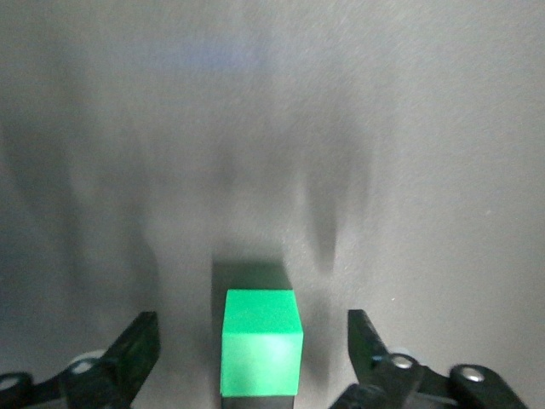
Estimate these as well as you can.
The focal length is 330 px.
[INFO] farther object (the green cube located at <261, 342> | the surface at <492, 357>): the surface at <492, 357>
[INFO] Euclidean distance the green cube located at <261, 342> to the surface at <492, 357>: 157 mm
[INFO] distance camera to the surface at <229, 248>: 167 mm
